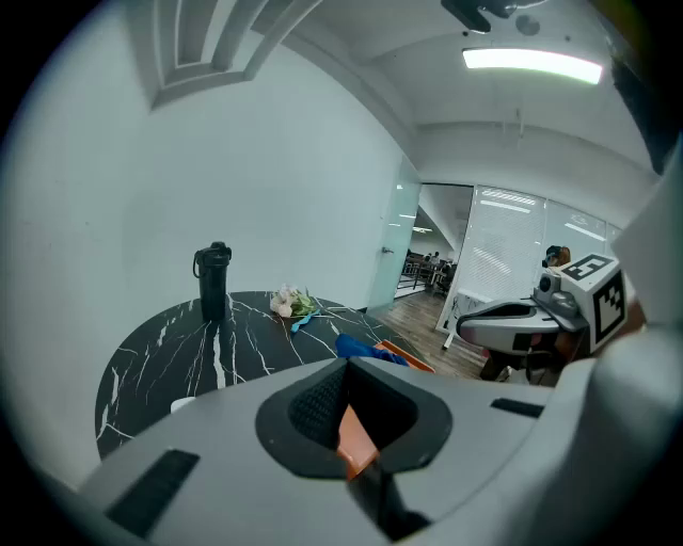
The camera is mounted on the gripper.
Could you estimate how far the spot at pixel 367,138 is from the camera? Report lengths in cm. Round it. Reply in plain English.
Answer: The distance between the lens and the spot at pixel 367,138 is 141 centimetres.
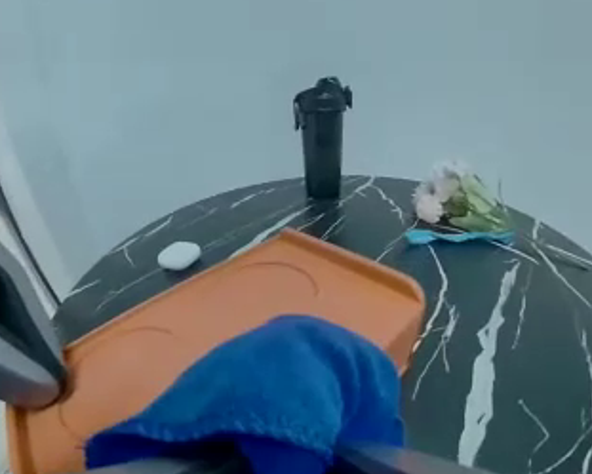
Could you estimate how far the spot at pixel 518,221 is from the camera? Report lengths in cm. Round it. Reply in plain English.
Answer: The distance between the lens and the spot at pixel 518,221 is 45 centimetres.
